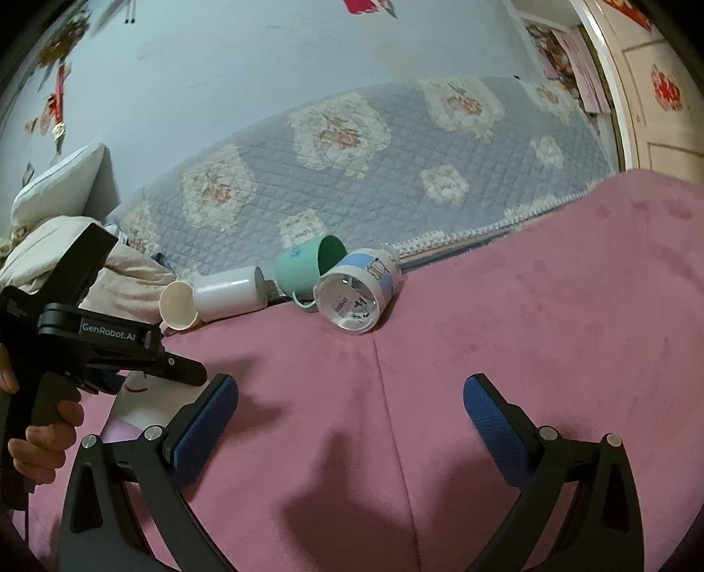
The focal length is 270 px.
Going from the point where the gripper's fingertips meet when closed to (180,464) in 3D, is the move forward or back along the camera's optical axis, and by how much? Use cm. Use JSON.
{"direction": "back", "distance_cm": 7.2}

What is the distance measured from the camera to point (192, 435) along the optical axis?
2.66 inches

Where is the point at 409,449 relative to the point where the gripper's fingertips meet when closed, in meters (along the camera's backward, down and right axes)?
(-0.028, 0.064, 0.037)

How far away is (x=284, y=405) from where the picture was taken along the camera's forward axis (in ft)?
0.71

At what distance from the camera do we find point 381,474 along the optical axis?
14.5 centimetres

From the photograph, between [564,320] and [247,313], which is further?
[247,313]

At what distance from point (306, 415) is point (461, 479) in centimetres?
12.9

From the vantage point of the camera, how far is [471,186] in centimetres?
46.5

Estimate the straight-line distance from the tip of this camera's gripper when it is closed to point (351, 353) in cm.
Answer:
15.1

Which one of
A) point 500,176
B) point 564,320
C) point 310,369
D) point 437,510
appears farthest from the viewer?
point 500,176

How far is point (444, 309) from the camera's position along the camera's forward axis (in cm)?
26.9

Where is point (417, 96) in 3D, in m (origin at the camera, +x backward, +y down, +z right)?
(-0.450, -0.429, 0.141)

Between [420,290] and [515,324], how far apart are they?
0.501 ft

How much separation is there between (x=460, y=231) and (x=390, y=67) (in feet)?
1.51

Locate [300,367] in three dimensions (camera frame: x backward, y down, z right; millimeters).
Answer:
(-265, 71, -52)

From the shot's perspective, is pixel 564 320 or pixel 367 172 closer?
pixel 564 320

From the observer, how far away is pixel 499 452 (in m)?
0.07

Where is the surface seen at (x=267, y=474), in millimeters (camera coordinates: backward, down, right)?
(-151, 122, -58)

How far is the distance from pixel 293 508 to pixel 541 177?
67.2 centimetres

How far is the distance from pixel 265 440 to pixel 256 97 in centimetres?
71.1

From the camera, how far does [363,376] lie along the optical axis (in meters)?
0.24

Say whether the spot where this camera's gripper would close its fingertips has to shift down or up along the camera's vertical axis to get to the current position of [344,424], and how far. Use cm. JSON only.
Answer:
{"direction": "down", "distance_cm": 6.0}

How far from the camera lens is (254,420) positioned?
20.1 cm

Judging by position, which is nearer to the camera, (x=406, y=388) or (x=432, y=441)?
(x=432, y=441)

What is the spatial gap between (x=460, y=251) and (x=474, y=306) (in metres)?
0.23

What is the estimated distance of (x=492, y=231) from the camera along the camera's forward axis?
0.44m

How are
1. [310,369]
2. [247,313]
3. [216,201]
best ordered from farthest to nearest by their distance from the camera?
[216,201]
[247,313]
[310,369]
